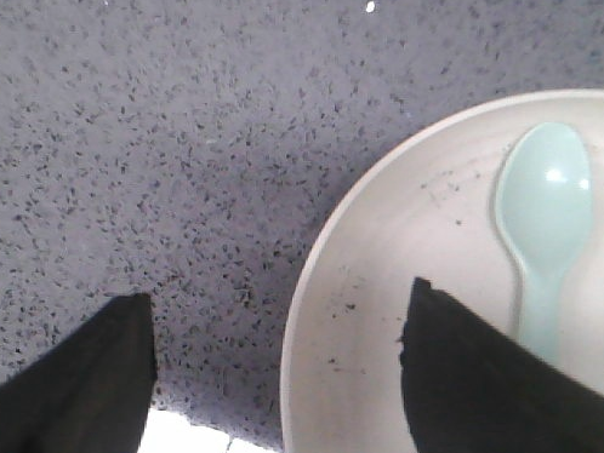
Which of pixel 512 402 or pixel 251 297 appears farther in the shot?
pixel 251 297

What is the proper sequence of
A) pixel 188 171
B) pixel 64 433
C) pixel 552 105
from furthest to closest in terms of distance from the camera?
pixel 188 171 > pixel 552 105 > pixel 64 433

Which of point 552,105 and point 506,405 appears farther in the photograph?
point 552,105

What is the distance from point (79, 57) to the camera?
0.243 meters

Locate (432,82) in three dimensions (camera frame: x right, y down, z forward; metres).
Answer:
(0.052, -0.057, 0.236)

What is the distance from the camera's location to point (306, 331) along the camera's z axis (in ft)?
0.714

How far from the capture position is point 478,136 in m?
0.215

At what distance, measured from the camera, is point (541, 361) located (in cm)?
8.9

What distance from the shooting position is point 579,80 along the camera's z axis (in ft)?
0.772

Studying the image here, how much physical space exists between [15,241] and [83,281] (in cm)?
3.2

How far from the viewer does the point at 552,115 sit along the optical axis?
0.214m

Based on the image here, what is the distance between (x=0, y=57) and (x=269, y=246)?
0.463 feet

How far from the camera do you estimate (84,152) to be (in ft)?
0.771

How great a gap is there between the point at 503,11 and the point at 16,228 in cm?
21.2

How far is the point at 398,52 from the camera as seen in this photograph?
0.783ft

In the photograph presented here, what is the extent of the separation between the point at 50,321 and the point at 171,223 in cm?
5.8

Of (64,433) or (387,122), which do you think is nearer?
(64,433)

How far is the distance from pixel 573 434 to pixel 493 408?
0.015 m

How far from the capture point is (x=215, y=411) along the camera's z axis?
21.5 centimetres

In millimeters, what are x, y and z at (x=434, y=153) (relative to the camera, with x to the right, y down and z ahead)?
(47, -26, 211)

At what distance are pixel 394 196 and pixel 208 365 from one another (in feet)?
0.299

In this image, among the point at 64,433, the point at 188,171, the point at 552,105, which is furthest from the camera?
the point at 188,171

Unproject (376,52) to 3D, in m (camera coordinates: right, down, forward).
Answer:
(0.030, -0.070, 0.239)
